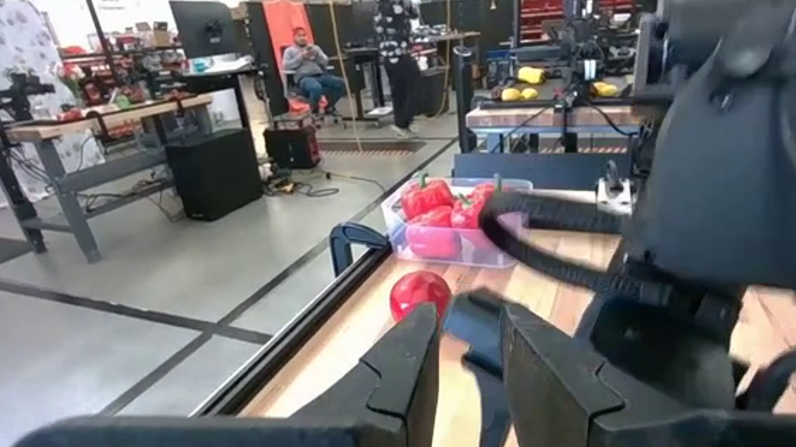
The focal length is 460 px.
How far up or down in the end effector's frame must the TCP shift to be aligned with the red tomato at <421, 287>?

down: 0.148 metres

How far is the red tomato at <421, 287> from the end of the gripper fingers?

around 0.371 metres

